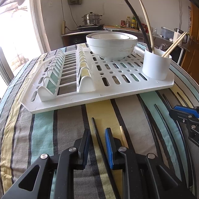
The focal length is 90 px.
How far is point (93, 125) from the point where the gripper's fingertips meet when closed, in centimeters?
1.2

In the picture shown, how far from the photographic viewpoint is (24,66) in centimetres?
35.5

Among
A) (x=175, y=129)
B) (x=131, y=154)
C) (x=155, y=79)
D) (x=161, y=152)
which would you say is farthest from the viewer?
(x=155, y=79)

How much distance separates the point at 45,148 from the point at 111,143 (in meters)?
0.10

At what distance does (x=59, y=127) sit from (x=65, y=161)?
0.08 meters

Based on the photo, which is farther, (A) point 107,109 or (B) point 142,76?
(B) point 142,76

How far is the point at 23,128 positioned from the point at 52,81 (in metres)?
0.11

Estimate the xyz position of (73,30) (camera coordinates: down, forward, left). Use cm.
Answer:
(-111.4, 117.8, 40.1)

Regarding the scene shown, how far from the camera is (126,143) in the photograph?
112 millimetres

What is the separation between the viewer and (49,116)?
0.15 meters

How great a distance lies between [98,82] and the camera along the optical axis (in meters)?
0.19

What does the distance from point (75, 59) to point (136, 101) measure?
0.23 meters

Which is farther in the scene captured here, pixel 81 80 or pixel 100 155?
pixel 81 80

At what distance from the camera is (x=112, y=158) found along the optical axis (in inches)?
2.63

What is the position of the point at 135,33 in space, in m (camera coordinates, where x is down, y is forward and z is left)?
(-1.034, 1.105, -0.548)

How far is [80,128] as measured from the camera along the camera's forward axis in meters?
0.13

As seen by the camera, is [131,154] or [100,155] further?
[100,155]

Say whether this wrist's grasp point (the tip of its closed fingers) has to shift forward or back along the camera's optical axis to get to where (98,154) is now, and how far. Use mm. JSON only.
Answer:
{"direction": "back", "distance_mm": 22}

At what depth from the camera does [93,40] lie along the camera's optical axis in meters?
0.21

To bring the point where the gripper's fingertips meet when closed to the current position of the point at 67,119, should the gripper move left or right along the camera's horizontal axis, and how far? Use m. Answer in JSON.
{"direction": "left", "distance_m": 0.050}

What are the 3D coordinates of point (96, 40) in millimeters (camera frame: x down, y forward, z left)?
(-147, 199, 6)

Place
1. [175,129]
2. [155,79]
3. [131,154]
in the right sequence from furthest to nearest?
[155,79]
[175,129]
[131,154]

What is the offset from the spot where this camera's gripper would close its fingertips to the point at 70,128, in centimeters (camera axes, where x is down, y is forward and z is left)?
(-0.3, 0.5, 4.2)

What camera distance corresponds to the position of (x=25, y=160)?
8.9 centimetres

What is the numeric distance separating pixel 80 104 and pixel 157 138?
0.13 metres

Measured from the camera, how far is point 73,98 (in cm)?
15.7

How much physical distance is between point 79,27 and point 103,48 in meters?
1.23
